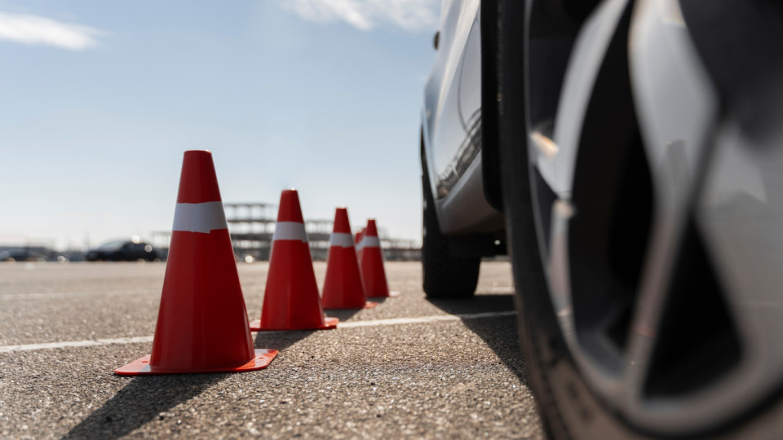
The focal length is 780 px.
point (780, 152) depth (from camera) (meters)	1.25
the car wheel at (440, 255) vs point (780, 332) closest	point (780, 332)
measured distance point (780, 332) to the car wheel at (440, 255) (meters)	2.34
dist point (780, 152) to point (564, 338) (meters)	0.49
